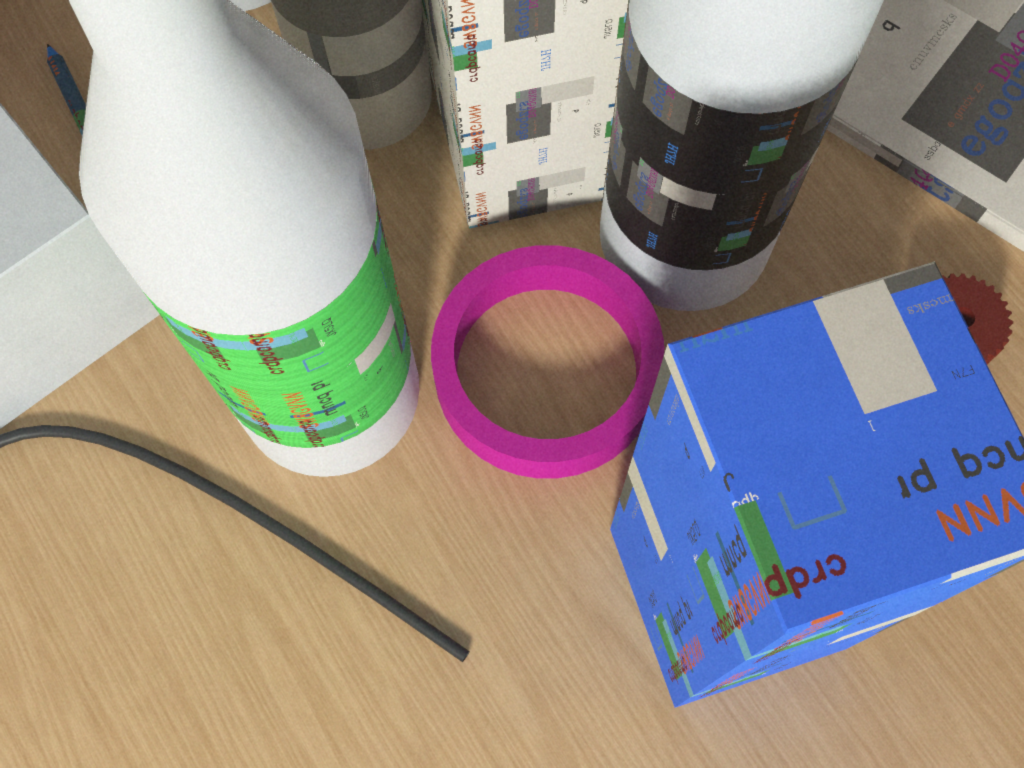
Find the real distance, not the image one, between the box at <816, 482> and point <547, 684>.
Approx. 20.8 cm
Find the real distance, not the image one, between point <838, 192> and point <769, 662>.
Approx. 24.8 cm
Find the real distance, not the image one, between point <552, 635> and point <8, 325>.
Approx. 23.8 cm
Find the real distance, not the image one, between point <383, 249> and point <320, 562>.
Approx. 15.2 cm
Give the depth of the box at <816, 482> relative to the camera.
Approx. 26.4 cm
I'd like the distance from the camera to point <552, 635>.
Approx. 44.8 cm
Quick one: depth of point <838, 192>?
Approx. 51.5 cm
